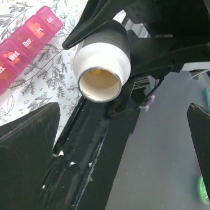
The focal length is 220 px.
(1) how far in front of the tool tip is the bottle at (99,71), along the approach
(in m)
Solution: 0.041m
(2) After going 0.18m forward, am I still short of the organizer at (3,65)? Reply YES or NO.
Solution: NO
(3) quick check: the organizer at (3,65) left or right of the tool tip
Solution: left
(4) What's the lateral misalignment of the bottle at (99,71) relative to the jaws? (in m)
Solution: left by 0.020m
